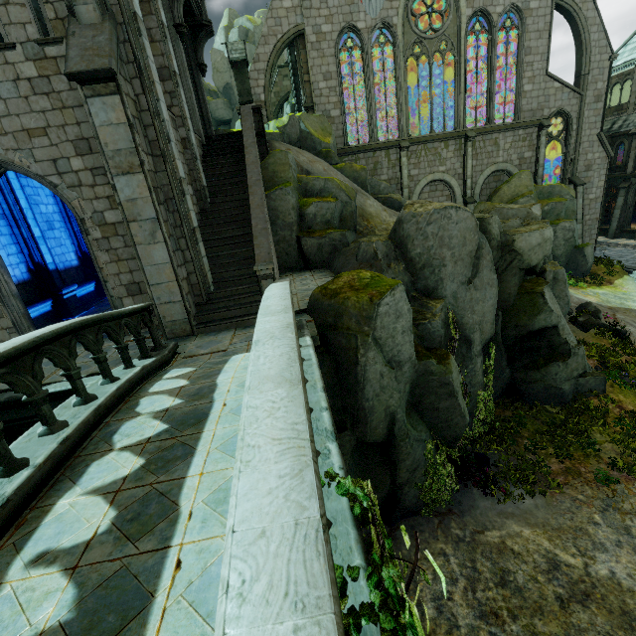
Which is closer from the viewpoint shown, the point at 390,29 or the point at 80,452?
the point at 80,452

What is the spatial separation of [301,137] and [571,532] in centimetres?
2110

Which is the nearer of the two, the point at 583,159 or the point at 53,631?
the point at 53,631

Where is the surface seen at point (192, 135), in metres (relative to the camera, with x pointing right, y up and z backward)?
(-4.33, 6.28, -10.95)

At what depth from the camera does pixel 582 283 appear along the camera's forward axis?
2031 centimetres

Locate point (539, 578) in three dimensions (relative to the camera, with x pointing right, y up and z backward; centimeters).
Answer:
(519, -612, -746)

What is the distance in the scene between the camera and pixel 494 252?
440 inches

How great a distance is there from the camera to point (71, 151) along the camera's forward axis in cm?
791

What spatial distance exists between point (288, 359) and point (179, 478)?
2.15m

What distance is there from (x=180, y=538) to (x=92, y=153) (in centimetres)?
916

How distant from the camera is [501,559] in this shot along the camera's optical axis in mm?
7973

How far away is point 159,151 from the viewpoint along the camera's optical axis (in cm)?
789

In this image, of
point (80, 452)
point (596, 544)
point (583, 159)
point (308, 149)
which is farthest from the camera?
point (583, 159)

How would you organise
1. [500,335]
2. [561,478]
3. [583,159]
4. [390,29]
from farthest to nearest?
1. [583,159]
2. [390,29]
3. [500,335]
4. [561,478]

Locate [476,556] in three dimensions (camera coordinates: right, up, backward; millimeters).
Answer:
(4058, -6093, -8141)

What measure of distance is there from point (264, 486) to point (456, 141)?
27.6 m

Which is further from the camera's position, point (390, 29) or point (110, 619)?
point (390, 29)

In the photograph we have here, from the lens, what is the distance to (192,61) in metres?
15.8

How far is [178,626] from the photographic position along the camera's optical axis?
6.97 ft

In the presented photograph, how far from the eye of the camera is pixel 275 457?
144cm

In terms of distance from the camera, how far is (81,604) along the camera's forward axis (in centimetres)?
232

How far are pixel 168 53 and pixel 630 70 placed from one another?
127ft

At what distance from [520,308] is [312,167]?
1157cm
